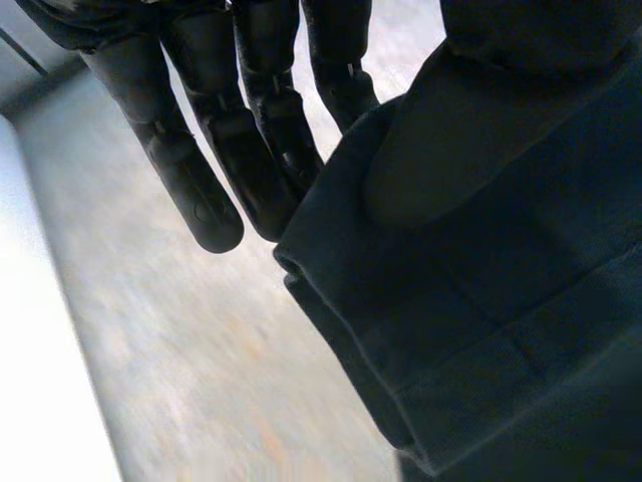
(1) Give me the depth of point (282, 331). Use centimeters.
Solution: 66.2 centimeters, roughly.
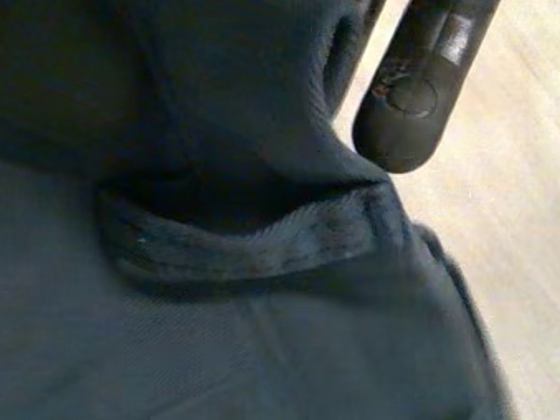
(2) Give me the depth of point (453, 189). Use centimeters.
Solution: 64.2 centimeters, roughly.
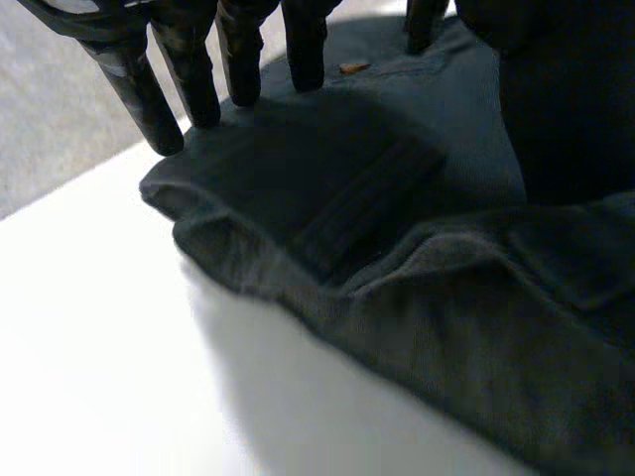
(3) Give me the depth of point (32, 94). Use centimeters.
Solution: 50.1 centimeters, roughly.
